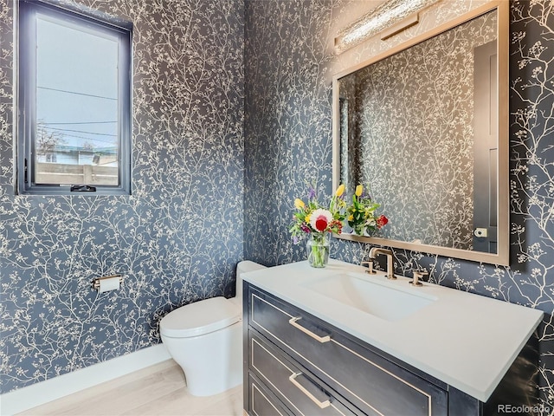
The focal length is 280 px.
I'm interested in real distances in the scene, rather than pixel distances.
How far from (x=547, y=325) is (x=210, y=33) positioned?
2.50 metres

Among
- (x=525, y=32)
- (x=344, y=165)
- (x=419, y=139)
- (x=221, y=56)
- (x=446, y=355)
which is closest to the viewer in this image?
(x=446, y=355)

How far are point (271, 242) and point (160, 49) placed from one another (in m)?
1.53

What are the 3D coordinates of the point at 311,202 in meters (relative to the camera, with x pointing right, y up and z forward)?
(0.18, 0.03, 1.46)

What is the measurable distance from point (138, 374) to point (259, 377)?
1.12m

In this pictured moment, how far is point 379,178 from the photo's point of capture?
1.36 metres

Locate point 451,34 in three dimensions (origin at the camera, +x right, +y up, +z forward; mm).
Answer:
(670, 667, 1087)

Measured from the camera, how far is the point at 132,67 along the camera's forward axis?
72.7 inches

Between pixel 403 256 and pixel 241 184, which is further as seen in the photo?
pixel 241 184

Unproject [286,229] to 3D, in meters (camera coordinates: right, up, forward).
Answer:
(0.06, -0.14, 1.90)

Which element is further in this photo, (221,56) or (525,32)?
(221,56)

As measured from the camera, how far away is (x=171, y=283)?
6.67 ft

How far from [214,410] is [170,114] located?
1.87m

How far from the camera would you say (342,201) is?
1435 mm

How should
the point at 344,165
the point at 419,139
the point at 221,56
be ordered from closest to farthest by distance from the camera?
the point at 419,139
the point at 344,165
the point at 221,56

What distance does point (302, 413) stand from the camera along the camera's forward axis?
1012 millimetres

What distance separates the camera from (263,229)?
2117 millimetres

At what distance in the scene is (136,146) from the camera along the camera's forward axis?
1872 mm

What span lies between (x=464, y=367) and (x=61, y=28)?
2495 millimetres

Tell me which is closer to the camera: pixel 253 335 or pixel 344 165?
pixel 253 335

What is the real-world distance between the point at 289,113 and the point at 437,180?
104cm

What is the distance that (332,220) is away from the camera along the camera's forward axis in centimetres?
135

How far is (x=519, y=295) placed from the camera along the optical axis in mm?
931
